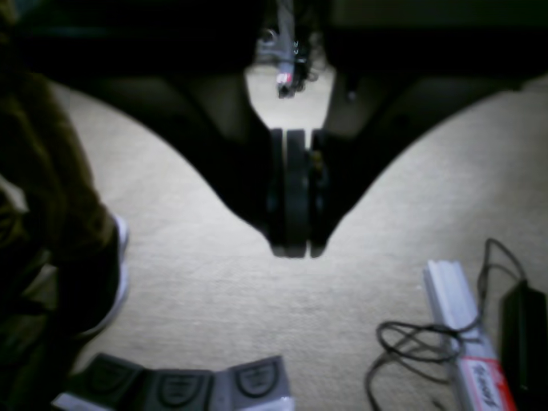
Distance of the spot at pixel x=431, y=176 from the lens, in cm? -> Depth: 86.2 centimetres.
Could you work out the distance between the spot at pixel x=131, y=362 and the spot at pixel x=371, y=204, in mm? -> About 622 millimetres apart.
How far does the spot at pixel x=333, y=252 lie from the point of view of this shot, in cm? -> I'd say 69.3 centimetres.
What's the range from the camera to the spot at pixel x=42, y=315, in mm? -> About 598 millimetres.
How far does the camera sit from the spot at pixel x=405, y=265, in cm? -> Somewhere near 65.6 centimetres.
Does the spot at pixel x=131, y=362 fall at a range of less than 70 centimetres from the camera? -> yes
